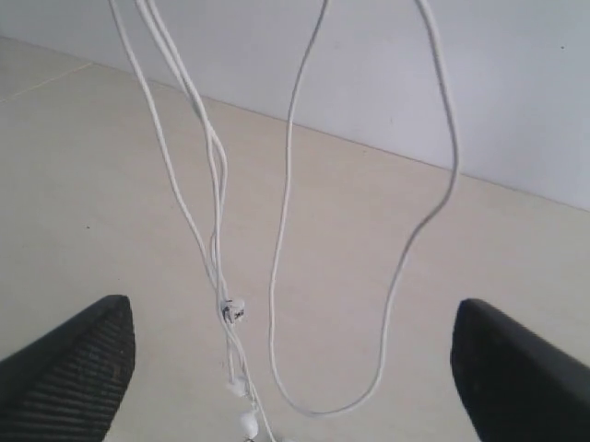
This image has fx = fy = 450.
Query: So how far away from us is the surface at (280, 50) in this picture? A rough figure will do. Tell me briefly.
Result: About 59cm.
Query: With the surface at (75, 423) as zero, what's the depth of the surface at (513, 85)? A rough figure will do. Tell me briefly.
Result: 36cm more distance.
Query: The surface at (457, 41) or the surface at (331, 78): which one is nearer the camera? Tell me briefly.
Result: The closer one is the surface at (457, 41).
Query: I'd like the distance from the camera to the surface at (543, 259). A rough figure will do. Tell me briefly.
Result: Maybe 43cm.
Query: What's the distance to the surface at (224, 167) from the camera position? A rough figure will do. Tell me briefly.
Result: That's 57cm.
